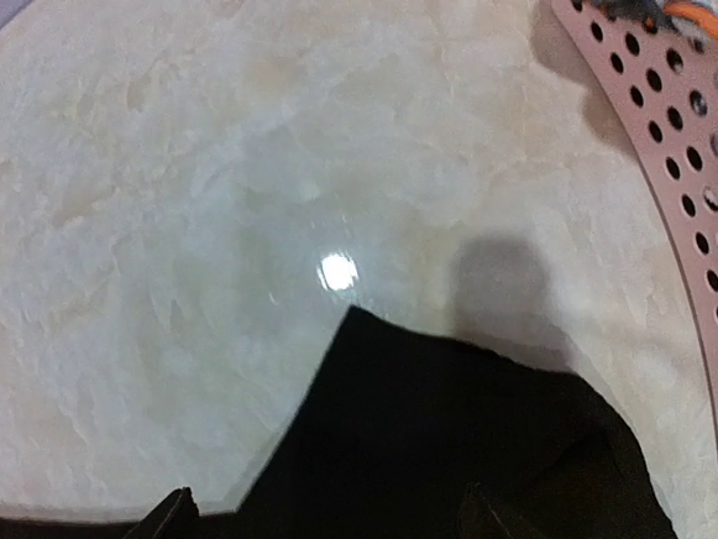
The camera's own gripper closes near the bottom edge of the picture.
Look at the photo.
axial distance tip to the black cloth @ (436, 464): 5 cm
offset to the pink perforated basket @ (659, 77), gripper frame: right 11 cm, up 11 cm, forward 6 cm
L/R of the black cloth @ (436, 464) w.r.t. gripper: right
